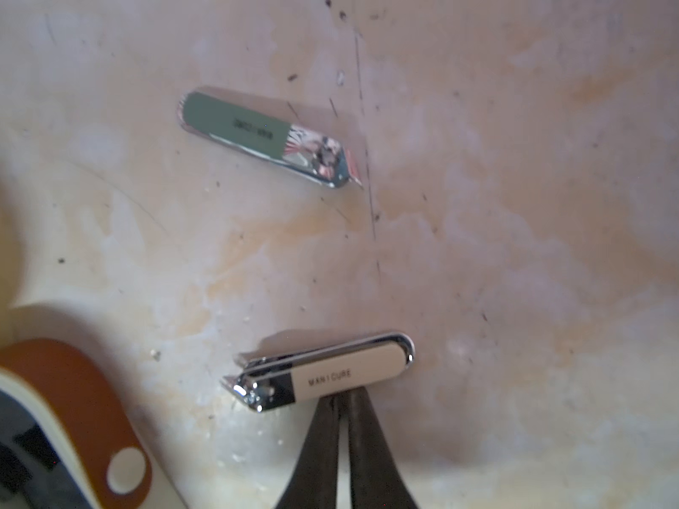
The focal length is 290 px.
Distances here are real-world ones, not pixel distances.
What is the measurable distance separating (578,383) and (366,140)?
10.4 centimetres

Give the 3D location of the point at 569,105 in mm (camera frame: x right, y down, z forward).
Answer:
(72, -44, 89)

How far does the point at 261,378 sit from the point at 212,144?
7.6cm

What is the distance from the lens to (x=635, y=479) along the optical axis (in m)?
0.098

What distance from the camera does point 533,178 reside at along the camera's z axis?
0.299 feet

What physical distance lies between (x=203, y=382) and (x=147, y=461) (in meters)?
0.033

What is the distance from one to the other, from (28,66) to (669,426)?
0.805 feet

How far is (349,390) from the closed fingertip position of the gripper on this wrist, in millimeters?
8

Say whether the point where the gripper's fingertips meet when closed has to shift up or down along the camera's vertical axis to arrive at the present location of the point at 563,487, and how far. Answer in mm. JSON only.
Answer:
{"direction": "down", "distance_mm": 26}

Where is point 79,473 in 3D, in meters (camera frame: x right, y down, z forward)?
(-0.078, 0.062, 0.086)

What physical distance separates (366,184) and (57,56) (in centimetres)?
11.3

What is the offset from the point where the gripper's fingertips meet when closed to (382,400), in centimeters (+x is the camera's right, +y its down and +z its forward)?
(1.5, -0.2, 0.5)

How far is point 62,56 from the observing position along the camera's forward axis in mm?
96

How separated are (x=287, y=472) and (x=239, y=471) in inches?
0.72

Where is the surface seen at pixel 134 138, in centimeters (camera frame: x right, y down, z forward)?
(-7.0, -3.7, 9.7)

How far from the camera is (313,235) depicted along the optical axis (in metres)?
0.097

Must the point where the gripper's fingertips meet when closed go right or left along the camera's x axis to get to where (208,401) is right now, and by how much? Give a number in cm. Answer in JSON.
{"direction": "left", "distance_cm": 4.8}

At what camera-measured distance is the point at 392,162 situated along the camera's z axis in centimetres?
9.4

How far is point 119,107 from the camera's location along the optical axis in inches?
3.79

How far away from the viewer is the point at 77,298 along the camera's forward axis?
0.337ft

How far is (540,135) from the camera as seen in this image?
90 millimetres

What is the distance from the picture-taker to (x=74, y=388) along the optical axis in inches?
3.75
